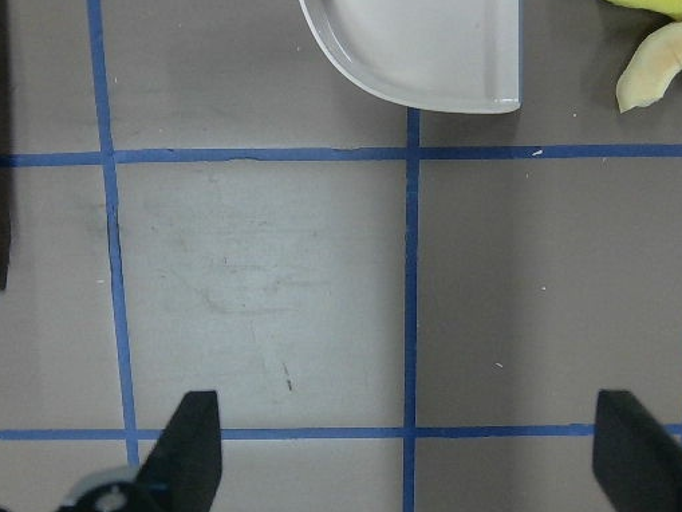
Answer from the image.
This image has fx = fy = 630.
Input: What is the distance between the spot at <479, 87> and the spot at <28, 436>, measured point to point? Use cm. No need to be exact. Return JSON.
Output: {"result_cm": 47}
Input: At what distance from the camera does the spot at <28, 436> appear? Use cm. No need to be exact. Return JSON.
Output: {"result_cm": 54}
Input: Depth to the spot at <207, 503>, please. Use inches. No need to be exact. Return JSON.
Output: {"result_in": 5}
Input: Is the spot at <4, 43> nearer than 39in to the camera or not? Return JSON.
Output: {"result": true}
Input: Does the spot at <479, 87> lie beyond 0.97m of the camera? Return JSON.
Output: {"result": false}
